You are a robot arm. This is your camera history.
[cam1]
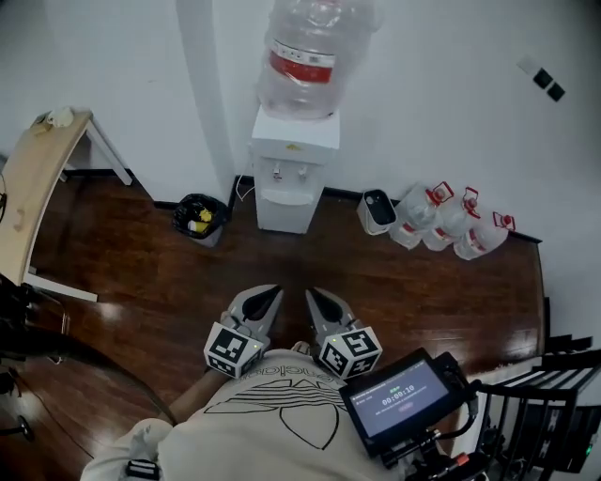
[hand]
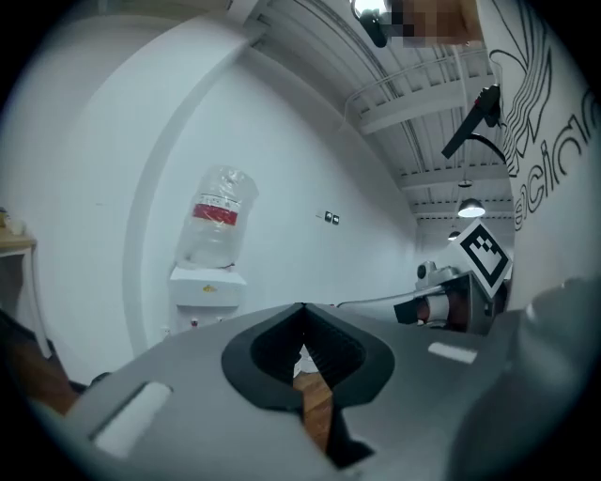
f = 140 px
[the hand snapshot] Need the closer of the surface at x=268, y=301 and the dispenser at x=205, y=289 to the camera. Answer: The dispenser at x=205, y=289.
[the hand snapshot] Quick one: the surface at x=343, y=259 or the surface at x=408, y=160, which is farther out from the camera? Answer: The surface at x=408, y=160.
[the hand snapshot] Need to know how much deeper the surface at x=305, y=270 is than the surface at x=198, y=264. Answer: 0.7 m.
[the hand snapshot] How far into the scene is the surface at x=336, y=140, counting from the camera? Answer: 1.4 m.
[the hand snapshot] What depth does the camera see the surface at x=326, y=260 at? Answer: 1.3 m.
